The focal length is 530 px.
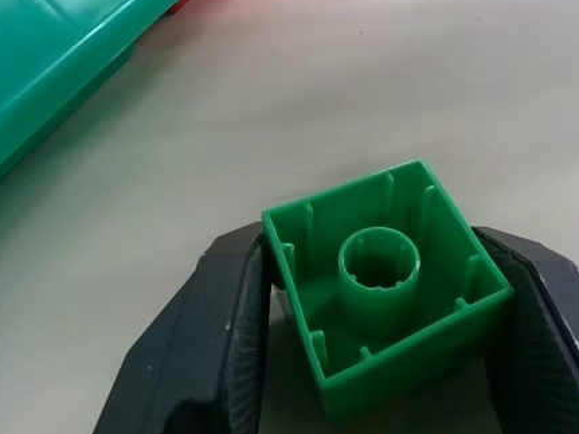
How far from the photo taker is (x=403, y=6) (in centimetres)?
16.8

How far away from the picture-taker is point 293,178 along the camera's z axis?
122 millimetres

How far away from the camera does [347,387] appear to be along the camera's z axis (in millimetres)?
76

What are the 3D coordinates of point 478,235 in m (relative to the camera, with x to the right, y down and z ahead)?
(0.033, 0.003, 0.090)

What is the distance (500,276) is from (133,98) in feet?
0.37

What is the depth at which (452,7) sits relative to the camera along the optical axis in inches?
6.50

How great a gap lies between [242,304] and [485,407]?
45 millimetres

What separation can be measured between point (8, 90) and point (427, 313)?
0.09 metres

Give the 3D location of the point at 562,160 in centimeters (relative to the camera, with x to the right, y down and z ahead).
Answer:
(6.3, -1.3, 11.7)

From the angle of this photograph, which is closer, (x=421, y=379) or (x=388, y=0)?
(x=421, y=379)

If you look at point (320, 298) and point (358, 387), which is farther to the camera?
point (320, 298)

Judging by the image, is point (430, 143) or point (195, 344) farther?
point (430, 143)

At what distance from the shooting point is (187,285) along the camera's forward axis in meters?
0.08

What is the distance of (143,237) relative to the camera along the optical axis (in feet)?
0.38

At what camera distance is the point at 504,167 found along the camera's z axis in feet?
0.38

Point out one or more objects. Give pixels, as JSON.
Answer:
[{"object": "small green block", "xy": [387, 286]}]

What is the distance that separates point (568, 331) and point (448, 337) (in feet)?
0.06

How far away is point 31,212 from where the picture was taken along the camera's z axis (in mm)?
126
